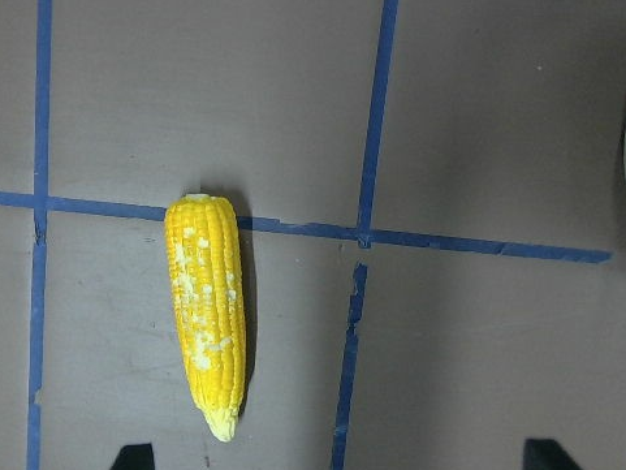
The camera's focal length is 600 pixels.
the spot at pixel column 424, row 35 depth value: 421 millimeters
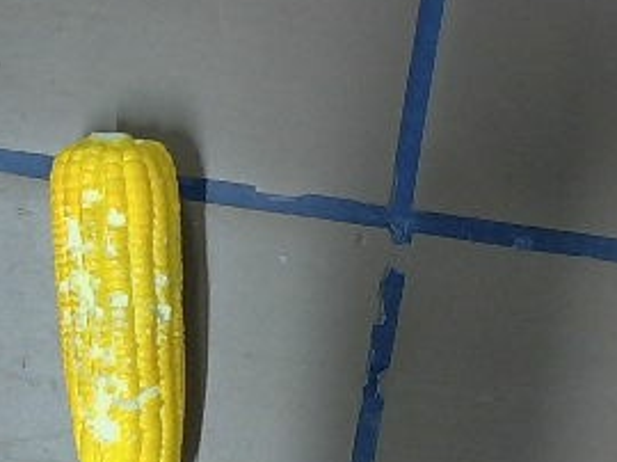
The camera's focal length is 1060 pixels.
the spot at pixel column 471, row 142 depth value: 437 millimeters
